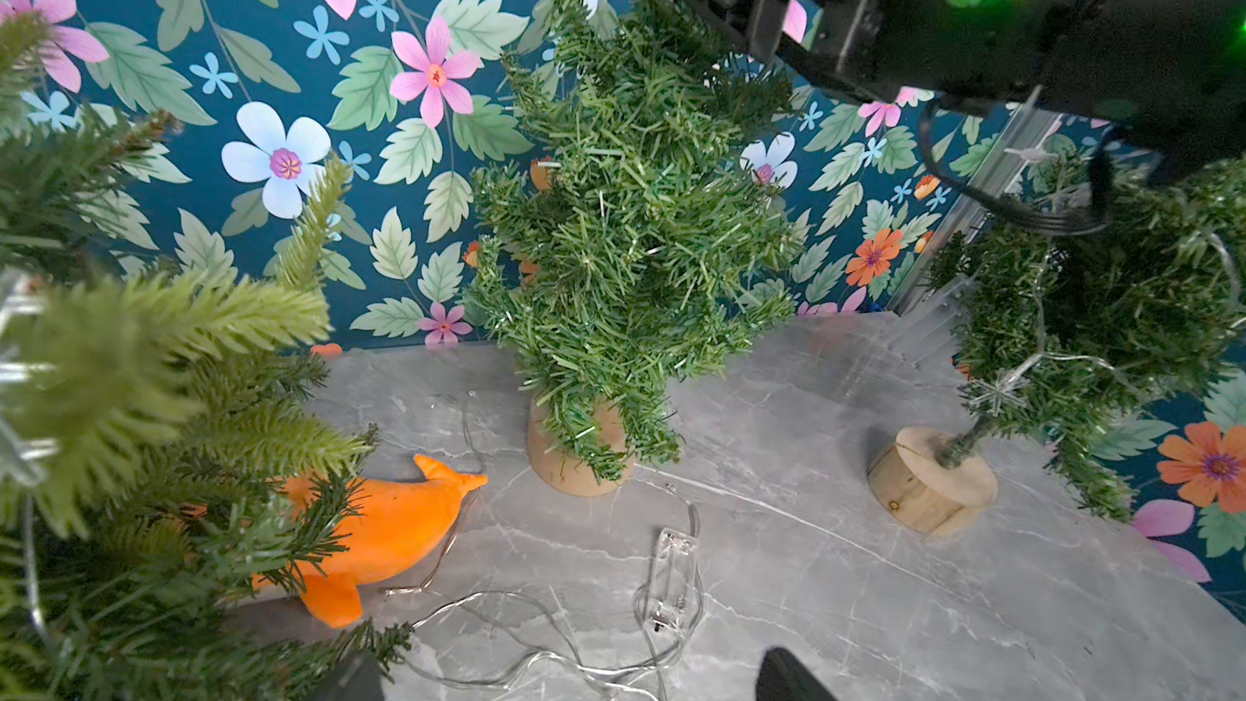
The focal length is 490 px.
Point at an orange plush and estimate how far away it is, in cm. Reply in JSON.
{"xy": [396, 528], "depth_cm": 35.0}
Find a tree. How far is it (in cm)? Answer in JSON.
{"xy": [651, 224], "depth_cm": 25.1}
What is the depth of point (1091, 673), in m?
0.406
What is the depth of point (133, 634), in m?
0.141
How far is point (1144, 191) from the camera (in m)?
0.276
